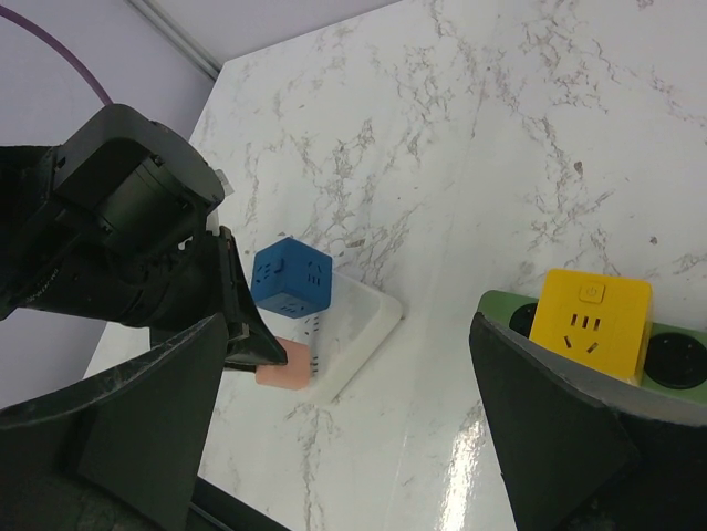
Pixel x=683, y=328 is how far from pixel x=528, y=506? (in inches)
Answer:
11.1 in
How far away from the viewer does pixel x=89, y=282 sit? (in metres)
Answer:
0.232 m
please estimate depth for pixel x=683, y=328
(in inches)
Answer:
12.0 in
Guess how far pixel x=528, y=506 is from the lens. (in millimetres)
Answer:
101 mm
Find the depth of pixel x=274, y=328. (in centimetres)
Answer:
51.0 cm
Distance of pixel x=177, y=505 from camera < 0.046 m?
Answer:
no
